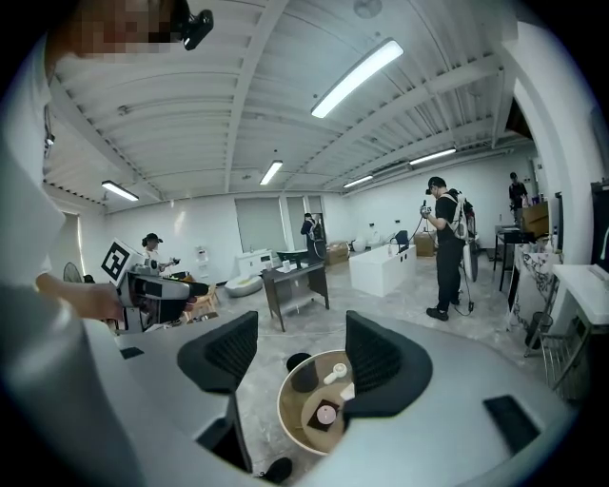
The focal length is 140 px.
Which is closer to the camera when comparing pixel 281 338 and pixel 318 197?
pixel 281 338

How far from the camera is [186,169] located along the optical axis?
2.349 m

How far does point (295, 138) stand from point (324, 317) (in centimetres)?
303.0

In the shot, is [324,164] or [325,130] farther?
[324,164]

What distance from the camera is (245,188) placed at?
4.245 m

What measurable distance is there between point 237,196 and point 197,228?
1595 millimetres

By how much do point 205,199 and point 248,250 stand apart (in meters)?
2.099

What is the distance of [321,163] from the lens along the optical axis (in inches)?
122.30

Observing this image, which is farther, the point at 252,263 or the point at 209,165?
the point at 252,263

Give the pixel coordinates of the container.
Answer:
(325, 415)

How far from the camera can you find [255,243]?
454.0 centimetres

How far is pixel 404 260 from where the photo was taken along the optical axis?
7.870 ft

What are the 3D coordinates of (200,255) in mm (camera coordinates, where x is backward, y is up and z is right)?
(-3558, -401, -2908)

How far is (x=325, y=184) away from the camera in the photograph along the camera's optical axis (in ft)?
17.596

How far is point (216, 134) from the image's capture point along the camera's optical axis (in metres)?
1.703

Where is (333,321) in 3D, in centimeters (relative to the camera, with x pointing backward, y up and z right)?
(-172.3, -106.5, 40.5)

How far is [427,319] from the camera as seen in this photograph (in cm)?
125.5

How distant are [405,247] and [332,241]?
11.133ft
